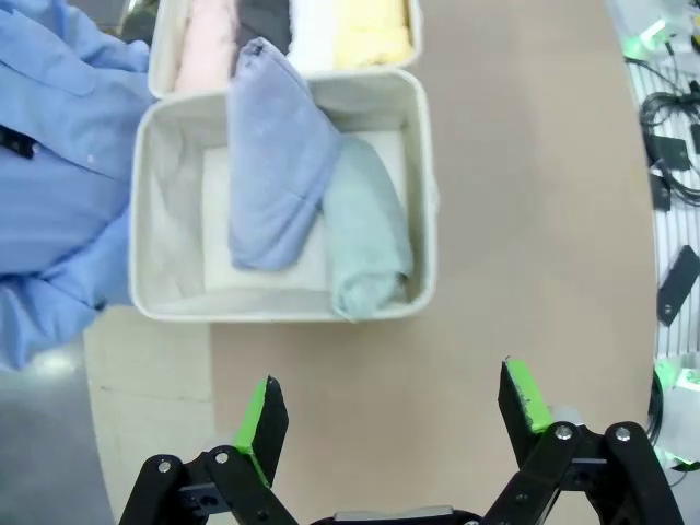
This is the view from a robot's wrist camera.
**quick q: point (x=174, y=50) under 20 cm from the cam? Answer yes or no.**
no

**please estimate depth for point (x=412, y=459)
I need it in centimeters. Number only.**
44.7

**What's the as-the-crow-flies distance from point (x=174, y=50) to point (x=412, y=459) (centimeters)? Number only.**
57.2

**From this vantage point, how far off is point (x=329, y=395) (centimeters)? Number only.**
45.8

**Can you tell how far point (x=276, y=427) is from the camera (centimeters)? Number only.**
12.7

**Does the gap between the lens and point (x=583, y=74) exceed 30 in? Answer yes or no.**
no

